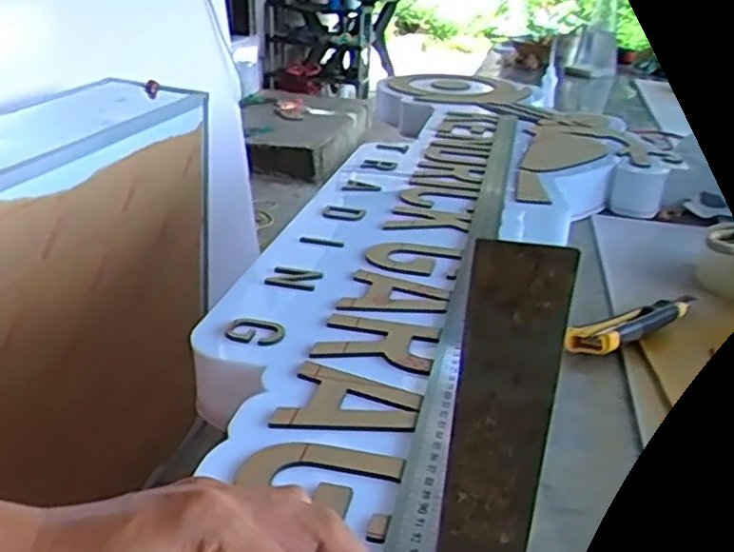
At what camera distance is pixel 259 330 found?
518 mm

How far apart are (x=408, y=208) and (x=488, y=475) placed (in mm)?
587

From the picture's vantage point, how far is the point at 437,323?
544 millimetres

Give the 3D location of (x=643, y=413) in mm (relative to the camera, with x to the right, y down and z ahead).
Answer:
(209, 104, 558)

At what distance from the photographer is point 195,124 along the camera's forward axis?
1.38 meters

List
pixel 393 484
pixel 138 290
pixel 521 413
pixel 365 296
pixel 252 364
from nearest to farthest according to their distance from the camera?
pixel 521 413, pixel 393 484, pixel 252 364, pixel 365 296, pixel 138 290

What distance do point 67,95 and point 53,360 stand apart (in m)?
0.53

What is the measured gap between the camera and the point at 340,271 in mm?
622

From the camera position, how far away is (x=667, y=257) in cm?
85.9

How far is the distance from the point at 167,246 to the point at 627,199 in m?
0.74

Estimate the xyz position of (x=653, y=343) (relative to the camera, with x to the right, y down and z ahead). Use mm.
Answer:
(256, 60, 657)

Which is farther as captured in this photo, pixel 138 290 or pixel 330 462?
pixel 138 290

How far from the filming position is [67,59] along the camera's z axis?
5.568 ft

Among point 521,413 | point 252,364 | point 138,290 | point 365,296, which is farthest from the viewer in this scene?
point 138,290

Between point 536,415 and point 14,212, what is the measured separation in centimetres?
94.0

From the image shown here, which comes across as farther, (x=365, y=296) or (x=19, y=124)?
(x=19, y=124)

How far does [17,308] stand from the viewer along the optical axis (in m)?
1.00

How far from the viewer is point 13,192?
0.95 m

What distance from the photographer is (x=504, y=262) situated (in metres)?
0.18

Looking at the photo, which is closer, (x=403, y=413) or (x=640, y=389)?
(x=403, y=413)

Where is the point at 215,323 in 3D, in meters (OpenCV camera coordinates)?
(-0.108, 0.033, 0.524)

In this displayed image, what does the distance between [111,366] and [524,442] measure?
0.99m

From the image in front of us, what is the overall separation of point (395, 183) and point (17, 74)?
3.540ft
